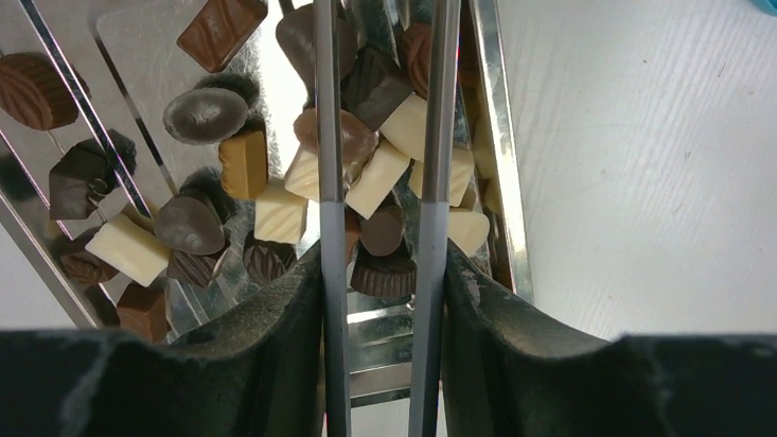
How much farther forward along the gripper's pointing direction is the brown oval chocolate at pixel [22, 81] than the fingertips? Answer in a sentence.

In the gripper's forward direction, the gap from the tips to the brown oval chocolate at pixel [22, 81] measures 3.0 inches.

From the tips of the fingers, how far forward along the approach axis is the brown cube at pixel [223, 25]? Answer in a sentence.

Along the tool axis, the brown cube at pixel [223, 25] sits beyond the tool tip by 3.4 inches.

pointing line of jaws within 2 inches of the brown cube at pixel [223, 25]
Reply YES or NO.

NO

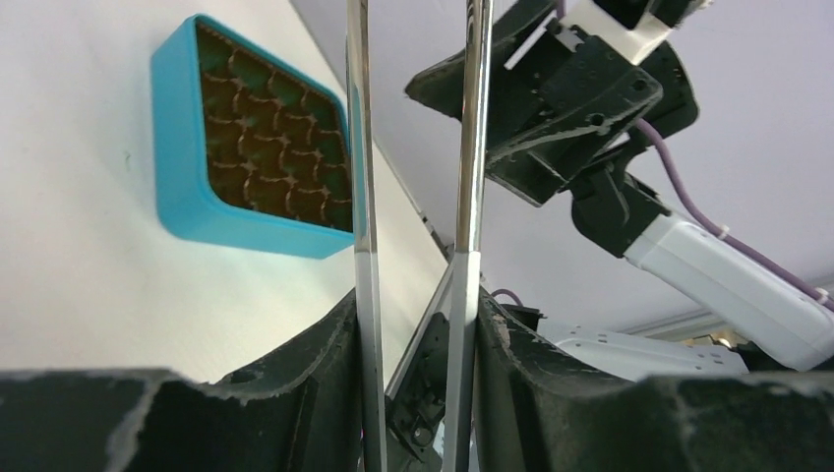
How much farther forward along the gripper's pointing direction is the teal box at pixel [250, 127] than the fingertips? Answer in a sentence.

In the gripper's forward direction, the gap from the tips to the teal box measures 9.2 inches.

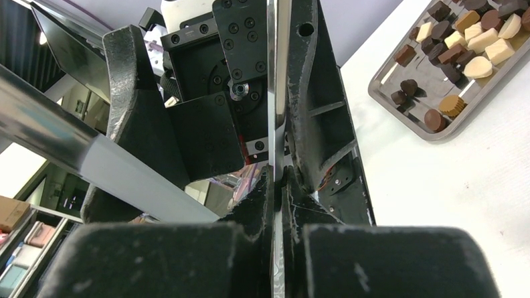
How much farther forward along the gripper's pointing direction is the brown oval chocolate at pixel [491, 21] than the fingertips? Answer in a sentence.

In the gripper's forward direction, the gap from the tips to the brown oval chocolate at pixel [491, 21] measures 11.8 inches.

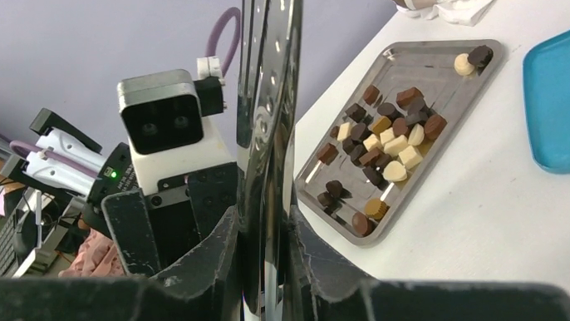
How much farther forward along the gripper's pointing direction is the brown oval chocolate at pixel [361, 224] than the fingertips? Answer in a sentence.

In the gripper's forward direction, the gap from the tips to the brown oval chocolate at pixel [361, 224] measures 7.3 inches.

